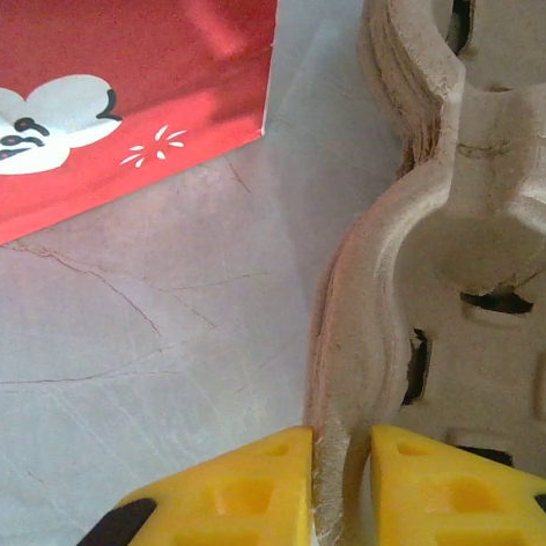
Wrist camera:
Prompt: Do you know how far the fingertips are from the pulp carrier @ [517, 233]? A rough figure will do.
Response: 6 centimeters

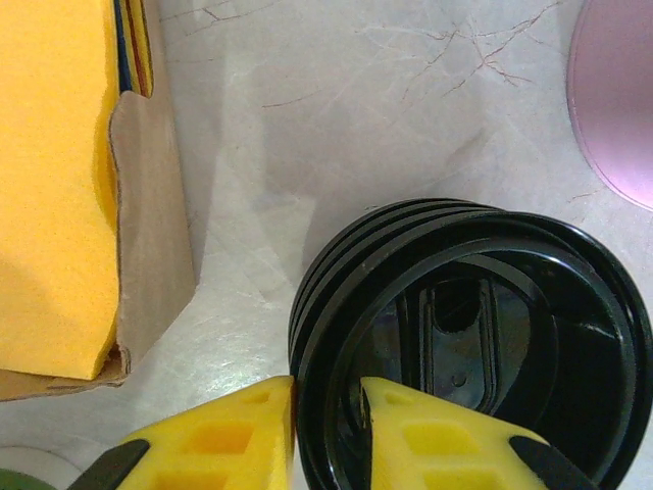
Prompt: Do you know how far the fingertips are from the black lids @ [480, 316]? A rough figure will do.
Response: 5 centimeters

